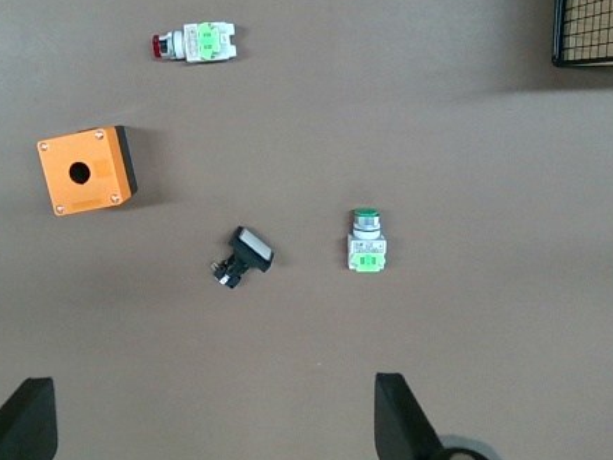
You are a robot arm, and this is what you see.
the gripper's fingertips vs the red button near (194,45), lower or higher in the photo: Lower.
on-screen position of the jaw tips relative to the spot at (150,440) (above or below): Above.
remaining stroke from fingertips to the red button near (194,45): 15 inches.
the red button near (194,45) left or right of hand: Left.
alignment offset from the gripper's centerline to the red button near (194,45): Left: 2 inches, up: 6 inches.
